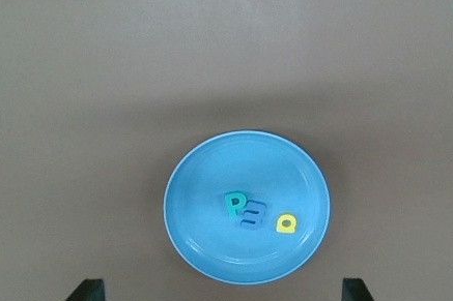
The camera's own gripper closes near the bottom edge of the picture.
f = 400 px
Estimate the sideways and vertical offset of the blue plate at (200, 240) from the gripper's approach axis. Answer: left 5.2 centimeters, down 9.8 centimeters
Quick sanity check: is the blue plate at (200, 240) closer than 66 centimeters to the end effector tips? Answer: yep
